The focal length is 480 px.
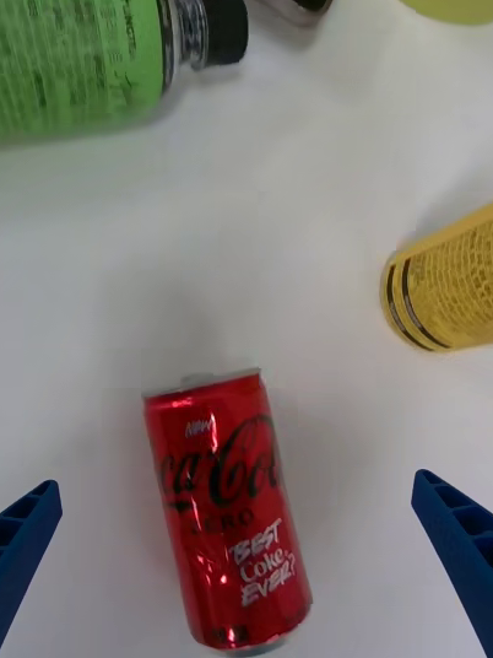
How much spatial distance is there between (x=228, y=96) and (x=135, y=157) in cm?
6.4

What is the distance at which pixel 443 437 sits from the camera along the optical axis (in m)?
0.267

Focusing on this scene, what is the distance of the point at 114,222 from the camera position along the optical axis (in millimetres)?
230

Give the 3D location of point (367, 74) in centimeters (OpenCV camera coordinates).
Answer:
(7.1, -15.1, 29.1)

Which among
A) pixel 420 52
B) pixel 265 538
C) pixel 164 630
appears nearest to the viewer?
pixel 265 538

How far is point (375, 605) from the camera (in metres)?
0.240

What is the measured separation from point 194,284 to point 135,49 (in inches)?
3.96

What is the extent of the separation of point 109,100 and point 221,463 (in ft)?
0.502

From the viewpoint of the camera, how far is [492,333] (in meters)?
0.212

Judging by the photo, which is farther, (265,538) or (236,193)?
(236,193)

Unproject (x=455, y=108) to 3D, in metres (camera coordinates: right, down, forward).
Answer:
(0.131, -0.138, 0.308)

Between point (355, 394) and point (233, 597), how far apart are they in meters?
0.122

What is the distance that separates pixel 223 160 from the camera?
253 mm

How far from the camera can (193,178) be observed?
246 millimetres

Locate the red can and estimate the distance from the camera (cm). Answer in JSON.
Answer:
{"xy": [231, 514], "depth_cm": 17.5}

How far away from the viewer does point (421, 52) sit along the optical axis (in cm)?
30.7

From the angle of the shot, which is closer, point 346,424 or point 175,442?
point 175,442

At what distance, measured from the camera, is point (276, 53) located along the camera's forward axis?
27.4cm
